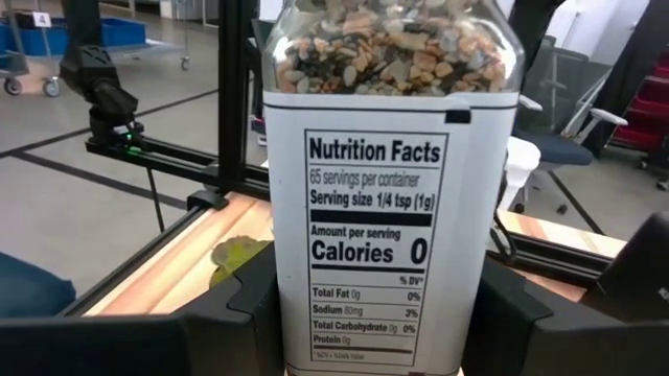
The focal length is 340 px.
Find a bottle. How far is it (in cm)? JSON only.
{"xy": [393, 72], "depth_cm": 5.4}
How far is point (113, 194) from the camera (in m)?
1.709
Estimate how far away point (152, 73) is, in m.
3.735
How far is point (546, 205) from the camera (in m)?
2.517
